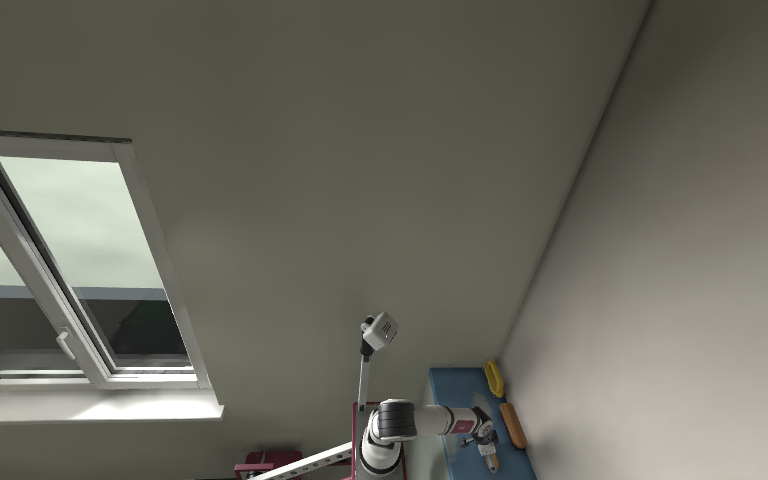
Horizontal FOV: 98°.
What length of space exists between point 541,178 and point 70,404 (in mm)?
2198

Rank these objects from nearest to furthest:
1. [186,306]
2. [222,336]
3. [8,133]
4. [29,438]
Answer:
[8,133] < [186,306] < [222,336] < [29,438]

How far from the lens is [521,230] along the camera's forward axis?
1145 millimetres

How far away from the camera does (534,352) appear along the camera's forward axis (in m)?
1.238

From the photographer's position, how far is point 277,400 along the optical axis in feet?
5.262

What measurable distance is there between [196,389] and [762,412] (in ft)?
6.385

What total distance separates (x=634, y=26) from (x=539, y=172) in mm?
402

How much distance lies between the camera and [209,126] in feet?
2.923

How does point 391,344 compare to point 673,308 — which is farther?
point 391,344

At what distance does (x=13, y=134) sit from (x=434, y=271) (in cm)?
132.5

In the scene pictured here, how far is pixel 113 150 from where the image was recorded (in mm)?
973

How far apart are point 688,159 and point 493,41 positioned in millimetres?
500

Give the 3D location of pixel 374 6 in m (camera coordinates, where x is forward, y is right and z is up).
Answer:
(0.769, -0.022, 0.534)

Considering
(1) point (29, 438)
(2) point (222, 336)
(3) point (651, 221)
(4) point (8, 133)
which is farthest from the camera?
(1) point (29, 438)

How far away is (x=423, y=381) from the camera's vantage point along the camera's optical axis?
1.596m

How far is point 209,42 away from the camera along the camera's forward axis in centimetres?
78.7

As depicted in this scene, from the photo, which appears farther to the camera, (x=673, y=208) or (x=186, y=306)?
(x=186, y=306)

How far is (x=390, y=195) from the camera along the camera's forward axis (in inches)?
40.90

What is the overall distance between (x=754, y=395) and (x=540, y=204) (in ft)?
2.154

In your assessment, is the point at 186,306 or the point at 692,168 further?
the point at 186,306

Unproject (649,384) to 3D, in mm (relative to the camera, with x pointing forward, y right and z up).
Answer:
(767, 606, -330)

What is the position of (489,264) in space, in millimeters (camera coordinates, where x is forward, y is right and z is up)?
(1220, 383, -89)

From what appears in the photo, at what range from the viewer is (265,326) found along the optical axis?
1321mm
